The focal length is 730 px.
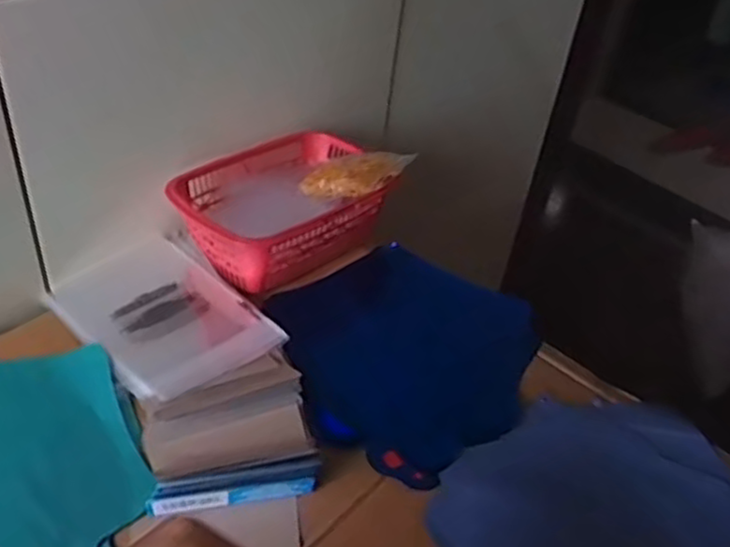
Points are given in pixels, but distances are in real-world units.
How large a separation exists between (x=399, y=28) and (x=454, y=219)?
2.076 ft

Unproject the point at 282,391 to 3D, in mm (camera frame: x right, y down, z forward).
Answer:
(-69, 97, 605)

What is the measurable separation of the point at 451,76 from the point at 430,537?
0.859m

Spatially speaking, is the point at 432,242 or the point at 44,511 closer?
the point at 44,511

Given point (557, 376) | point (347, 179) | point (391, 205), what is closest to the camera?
point (557, 376)

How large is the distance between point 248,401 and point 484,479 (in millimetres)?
198

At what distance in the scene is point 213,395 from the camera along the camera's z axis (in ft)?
1.946

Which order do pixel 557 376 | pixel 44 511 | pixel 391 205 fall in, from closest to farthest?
pixel 44 511, pixel 557 376, pixel 391 205

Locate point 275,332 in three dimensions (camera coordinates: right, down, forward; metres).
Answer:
(-0.080, 0.052, 0.656)

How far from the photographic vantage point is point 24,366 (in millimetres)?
600

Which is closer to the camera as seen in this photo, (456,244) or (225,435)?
(225,435)

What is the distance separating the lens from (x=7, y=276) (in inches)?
26.58

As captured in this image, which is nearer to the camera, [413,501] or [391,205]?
[413,501]

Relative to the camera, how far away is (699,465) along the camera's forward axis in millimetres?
623

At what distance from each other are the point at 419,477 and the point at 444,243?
39.78 inches

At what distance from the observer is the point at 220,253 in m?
0.700

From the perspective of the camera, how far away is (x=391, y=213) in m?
1.528

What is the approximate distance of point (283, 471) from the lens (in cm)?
52.2

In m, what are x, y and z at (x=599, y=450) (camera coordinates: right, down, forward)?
(0.198, 0.150, 0.618)

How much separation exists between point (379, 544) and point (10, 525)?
0.256 m

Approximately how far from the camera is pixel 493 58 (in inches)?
45.12

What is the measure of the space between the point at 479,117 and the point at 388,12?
427 mm

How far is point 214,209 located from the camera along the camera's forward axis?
0.772 meters
